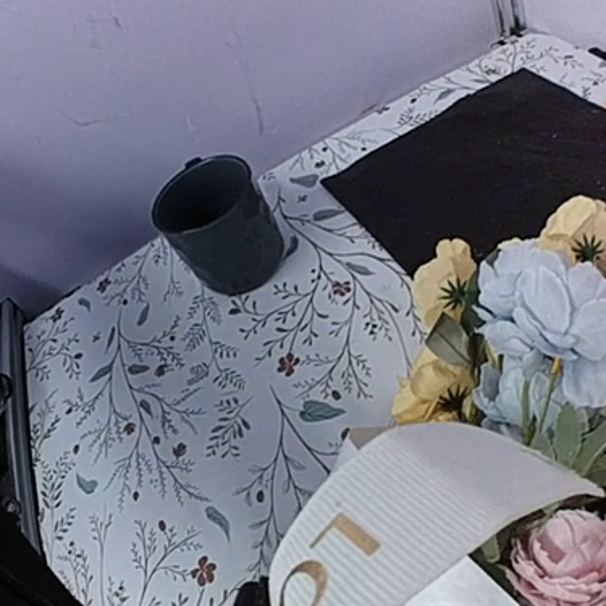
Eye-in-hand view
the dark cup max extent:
123 mm
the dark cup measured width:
80 mm
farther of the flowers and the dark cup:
The dark cup
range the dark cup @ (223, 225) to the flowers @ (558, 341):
264 mm
